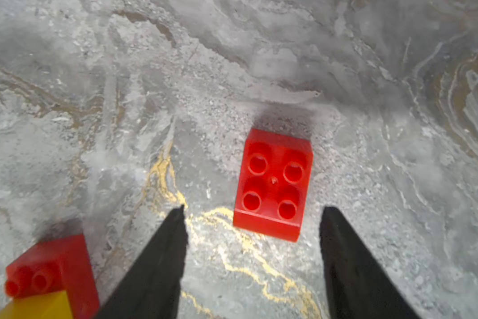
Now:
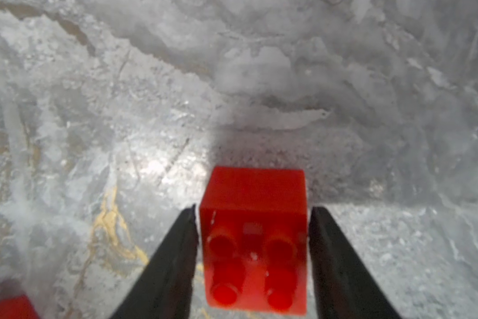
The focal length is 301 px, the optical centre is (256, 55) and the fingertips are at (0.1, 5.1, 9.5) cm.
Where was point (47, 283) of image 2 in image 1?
[103, 223]
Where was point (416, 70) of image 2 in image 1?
[372, 68]
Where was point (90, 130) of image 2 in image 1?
[162, 98]
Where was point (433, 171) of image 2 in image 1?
[386, 137]
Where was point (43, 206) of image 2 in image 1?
[115, 154]
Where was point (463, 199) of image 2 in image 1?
[407, 159]
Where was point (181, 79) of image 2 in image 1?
[228, 66]
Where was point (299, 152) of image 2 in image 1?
[300, 120]
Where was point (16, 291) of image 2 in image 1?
[75, 230]
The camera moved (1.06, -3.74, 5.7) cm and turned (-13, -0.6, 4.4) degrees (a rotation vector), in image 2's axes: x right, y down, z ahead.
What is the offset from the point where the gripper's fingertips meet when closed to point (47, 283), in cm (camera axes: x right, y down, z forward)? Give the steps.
In image 1: (103, 223)
Lens distortion: small
With the camera's turn undone = (103, 223) rotated by (13, 0.6, -4.4) degrees = (131, 151)
Parallax in y = 151 − 283 = -132 px
Pixels from centre = 151 − 55 = 96 px
Depth = (focal length × move down − pixels from centre × move ahead) ÷ parallax = (301 × (-3.74) − 96 × 5.7) ÷ (-132) = (-1125.74 − 547.2) ÷ (-132) = -1672.94 ÷ (-132) = 12.7 cm
Right of the camera ≈ -8.8 cm
Down from the camera ≈ 9.0 cm
From the fingertips = (right, down, depth) − fingertips = (-8.8, 9.0, 12.7) − (0.1, 5.1, 9.5) = (-8.9, 3.9, 3.2) cm
Between the fingers? no
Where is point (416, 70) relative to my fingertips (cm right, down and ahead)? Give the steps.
In image 1: (372, 68)
Lens distortion: small
With the camera's turn undone = (372, 68) rotated by (13, 0.6, -4.4) degrees = (376, -10)
Parallax in y = -10 − 70 = -80 px
Pixels from centre = -10 − 55 = -65 px
Depth = (focal length × move down − pixels from centre × move ahead) ÷ parallax = (301 × (-3.74) − (-65) × 5.7) ÷ (-80) = (-1125.74 − (-370.5)) ÷ (-80) = -755.24 ÷ (-80) = 9.4 cm
Right of the camera = (x − centre x) × depth ÷ focal length = (416 − 256) × 9.4 ÷ 301 = 5.0 cm
Down from the camera = (y − centre y) × depth ÷ focal length = (70 − 55) × 9.4 ÷ 301 = 0.5 cm
From the fingertips = (right, down, depth) − fingertips = (5.0, 0.5, 9.4) − (0.1, 5.1, 9.5) = (4.9, -4.6, -0.1) cm
Between the fingers? no
